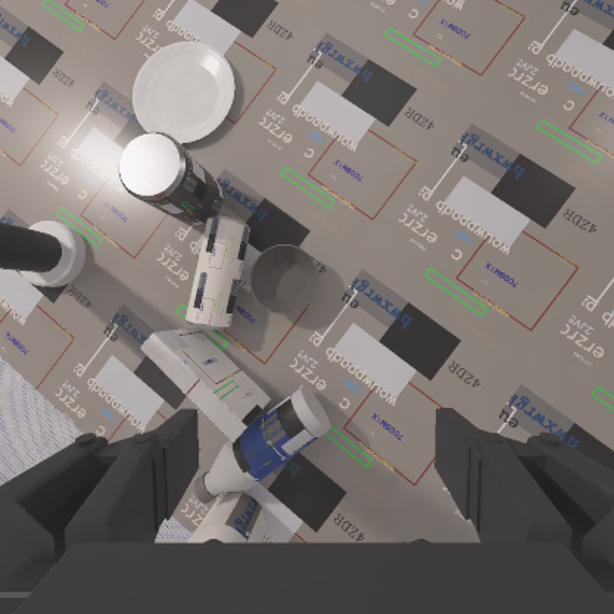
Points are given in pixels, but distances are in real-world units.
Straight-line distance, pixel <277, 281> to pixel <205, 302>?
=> Roughly 93 millimetres.
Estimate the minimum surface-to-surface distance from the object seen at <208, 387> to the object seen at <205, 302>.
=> Roughly 7 millimetres.
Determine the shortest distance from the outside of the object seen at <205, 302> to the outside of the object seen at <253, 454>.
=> Roughly 110 millimetres.
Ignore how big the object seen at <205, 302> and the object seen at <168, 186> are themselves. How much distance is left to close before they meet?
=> Roughly 10 millimetres.
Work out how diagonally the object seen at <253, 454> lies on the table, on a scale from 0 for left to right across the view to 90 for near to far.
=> Roughly 37 degrees.
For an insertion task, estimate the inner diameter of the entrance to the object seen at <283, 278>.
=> Roughly 81 millimetres.
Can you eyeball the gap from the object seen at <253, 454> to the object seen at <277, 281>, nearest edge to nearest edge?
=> Roughly 87 millimetres.
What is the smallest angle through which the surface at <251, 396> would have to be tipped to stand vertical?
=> Roughly 0 degrees.
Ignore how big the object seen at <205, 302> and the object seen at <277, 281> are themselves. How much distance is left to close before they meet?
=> Roughly 14 millimetres.
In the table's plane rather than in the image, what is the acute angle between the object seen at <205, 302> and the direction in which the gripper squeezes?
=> Roughly 78 degrees.
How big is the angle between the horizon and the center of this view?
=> Roughly 83 degrees.
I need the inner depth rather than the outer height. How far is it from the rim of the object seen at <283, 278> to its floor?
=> Roughly 27 millimetres.
